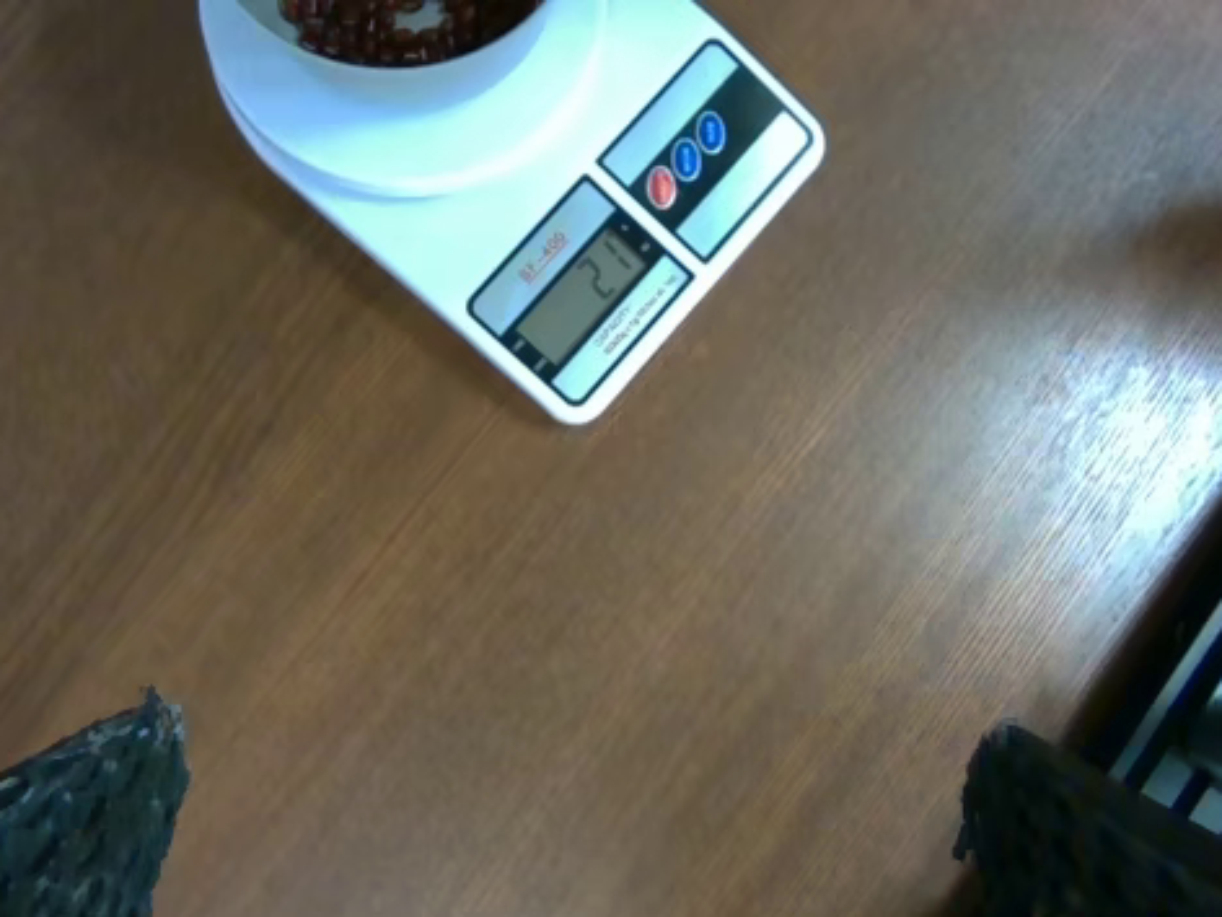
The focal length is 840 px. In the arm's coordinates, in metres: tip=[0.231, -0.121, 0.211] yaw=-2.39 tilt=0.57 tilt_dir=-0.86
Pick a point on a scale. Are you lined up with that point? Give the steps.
Scale: pixel (555, 172)
Spot straight below the gripper: (571, 623)
Error right in the image ≈ -0.007 m
Error up in the image ≈ 0.164 m
Image right, in the arm's axes = (cos(yaw), sin(yaw)) = (cos(-2.39), sin(-2.39)) = (-0.731, -0.683)
Image up, in the arm's axes = (-sin(yaw), cos(yaw)) = (0.683, -0.731)
Move = error right × image right + error up × image up = -0.007 × (-0.731, -0.683) + 0.164 × (0.683, -0.731) = (0.117, -0.115) m
Goal = tip + move = (0.231, -0.121) + (0.117, -0.115) = (0.348, -0.236) m
Length of the move = √(0.117² + (-0.115)²) = 0.164 m
Lined up (within 0.02 m)? 0.164 ≥ 0.02, so no
